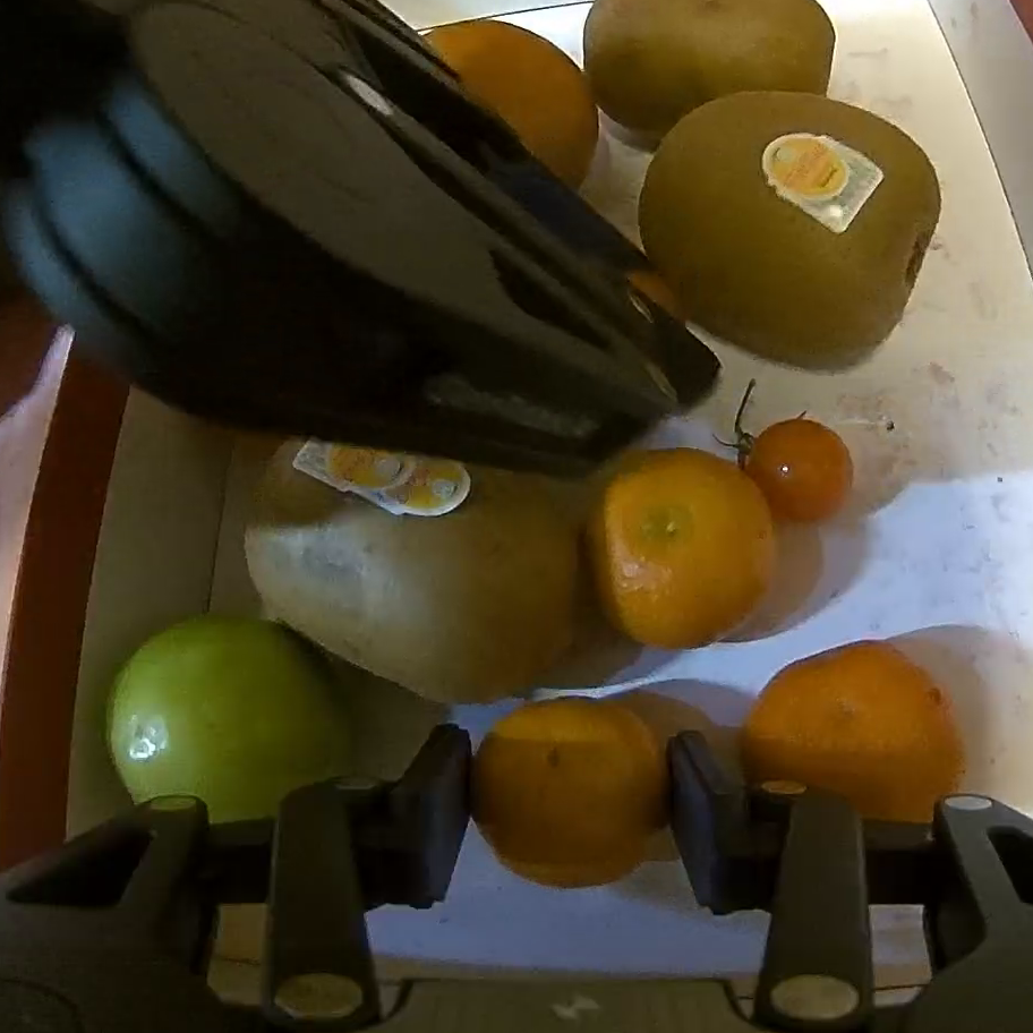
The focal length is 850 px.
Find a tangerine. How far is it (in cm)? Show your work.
Position in the image: (568, 790)
Edges: (569, 698), (569, 887)
Size in the image = 887 - 698 = 189 px
True size ≈ 2.9 cm
Distance from the camera = focal length × true size / size in the image = 850 × 2.9 / 189 = 13.0 cm
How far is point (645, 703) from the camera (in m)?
0.17
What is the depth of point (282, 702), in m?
0.15
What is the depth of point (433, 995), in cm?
5.6
